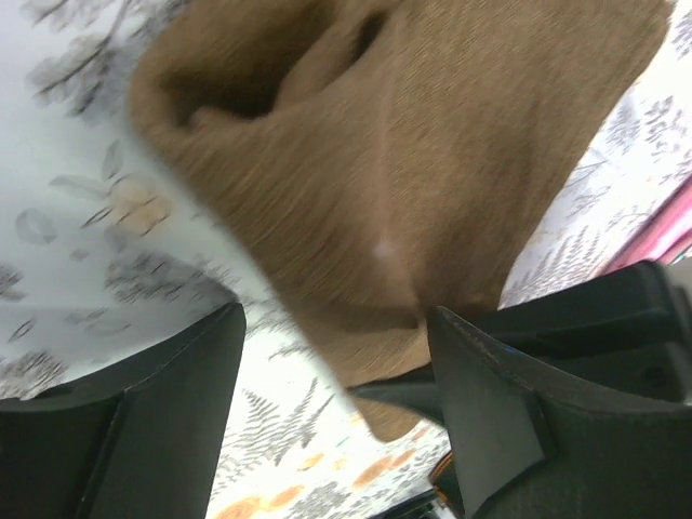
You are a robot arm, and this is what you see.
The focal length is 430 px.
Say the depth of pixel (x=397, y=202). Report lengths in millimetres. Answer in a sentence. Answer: The scene depth at pixel (x=397, y=202) is 161 millimetres.
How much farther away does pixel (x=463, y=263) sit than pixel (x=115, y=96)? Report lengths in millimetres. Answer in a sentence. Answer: In this image, pixel (x=463, y=263) is behind pixel (x=115, y=96) by roughly 126 millimetres.
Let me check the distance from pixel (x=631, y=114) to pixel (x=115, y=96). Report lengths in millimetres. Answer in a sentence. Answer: The estimated distance from pixel (x=115, y=96) to pixel (x=631, y=114) is 258 millimetres.
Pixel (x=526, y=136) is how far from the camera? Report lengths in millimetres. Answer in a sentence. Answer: Looking through the camera, pixel (x=526, y=136) is about 181 millimetres away.
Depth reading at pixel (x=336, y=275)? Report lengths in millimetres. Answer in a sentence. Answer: The distance from the camera to pixel (x=336, y=275) is 122 millimetres.
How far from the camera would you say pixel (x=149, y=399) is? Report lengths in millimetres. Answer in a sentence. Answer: From where the picture was taken, pixel (x=149, y=399) is about 76 millimetres away.
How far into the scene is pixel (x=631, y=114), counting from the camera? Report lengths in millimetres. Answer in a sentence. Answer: The estimated depth of pixel (x=631, y=114) from the camera is 232 millimetres.
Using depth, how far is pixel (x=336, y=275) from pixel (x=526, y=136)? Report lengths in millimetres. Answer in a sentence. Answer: Measured in 3D, the distance from pixel (x=336, y=275) to pixel (x=526, y=136) is 116 millimetres.
